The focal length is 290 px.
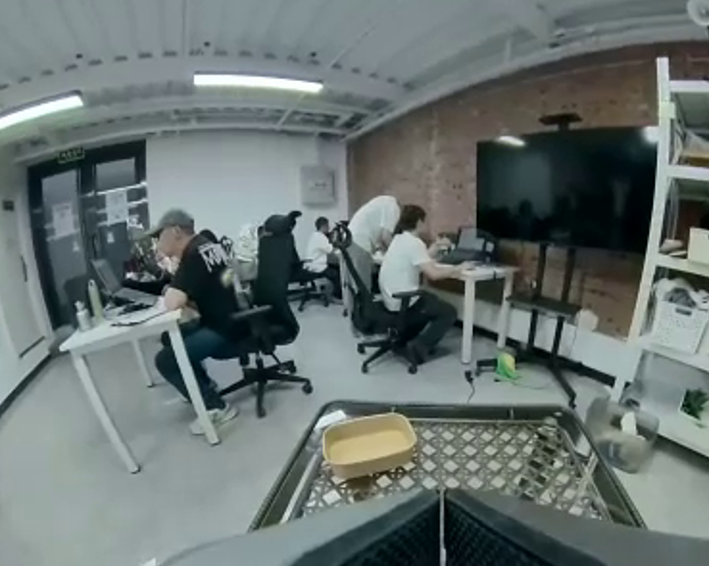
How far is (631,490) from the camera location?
2.236ft

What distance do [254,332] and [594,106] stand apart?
2.770 metres

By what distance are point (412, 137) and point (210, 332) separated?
316.0 centimetres

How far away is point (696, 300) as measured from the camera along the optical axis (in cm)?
74.5

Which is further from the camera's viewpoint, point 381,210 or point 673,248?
point 381,210

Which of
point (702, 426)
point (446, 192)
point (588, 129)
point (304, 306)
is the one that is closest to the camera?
point (702, 426)

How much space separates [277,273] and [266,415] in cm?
88.0

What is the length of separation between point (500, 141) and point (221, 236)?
3712 mm

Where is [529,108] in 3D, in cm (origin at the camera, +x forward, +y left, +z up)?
(206.9, -134.2, 156.5)

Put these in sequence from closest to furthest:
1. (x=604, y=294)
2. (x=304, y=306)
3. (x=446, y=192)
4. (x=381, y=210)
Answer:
1. (x=604, y=294)
2. (x=381, y=210)
3. (x=446, y=192)
4. (x=304, y=306)

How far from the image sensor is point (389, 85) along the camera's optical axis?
3.500 metres

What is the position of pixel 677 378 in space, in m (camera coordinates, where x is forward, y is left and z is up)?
(1.047, -2.029, -0.512)

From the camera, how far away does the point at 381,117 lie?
12.864 ft

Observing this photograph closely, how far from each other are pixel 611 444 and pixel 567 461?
1.003 m

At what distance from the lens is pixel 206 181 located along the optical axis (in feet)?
14.285

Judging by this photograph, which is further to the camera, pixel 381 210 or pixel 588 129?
pixel 381 210

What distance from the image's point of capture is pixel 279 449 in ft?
4.590

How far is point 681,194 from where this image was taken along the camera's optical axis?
41.16 inches

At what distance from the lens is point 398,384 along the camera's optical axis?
1917 mm

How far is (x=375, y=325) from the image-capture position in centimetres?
212.5

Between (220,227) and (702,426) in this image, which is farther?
(220,227)

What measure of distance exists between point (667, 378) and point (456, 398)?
149.6 cm

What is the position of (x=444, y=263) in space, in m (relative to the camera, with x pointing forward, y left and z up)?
(2.352, -0.733, 0.176)
